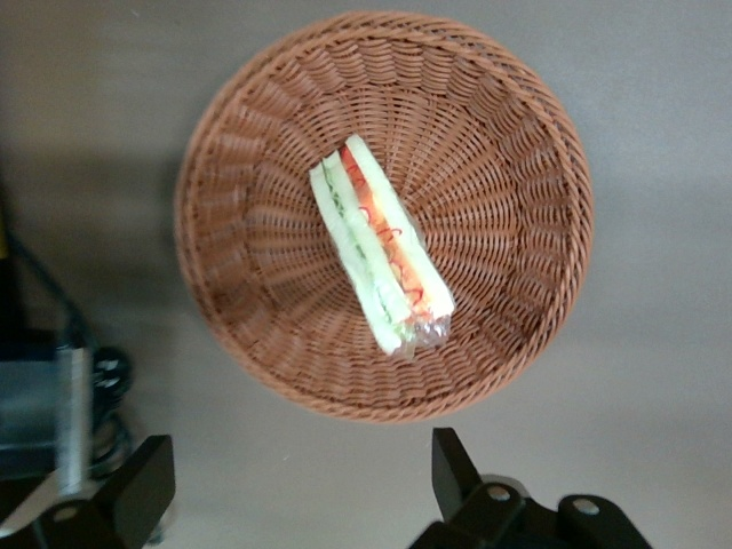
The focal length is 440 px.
The sandwich at pixel (382, 257) appears at a camera distance of 26.9 cm.
In camera coordinates, the point at (260, 324) has a depth of 36.5 cm.
The range from the camera to the round wicker basket at pixel (253, 173) is 34.1 cm.
Out of the point at (394, 32) and the point at (707, 236), the one further from the camera is the point at (707, 236).
Of the two, the point at (673, 398) and the point at (619, 523), the one nearest the camera is the point at (619, 523).
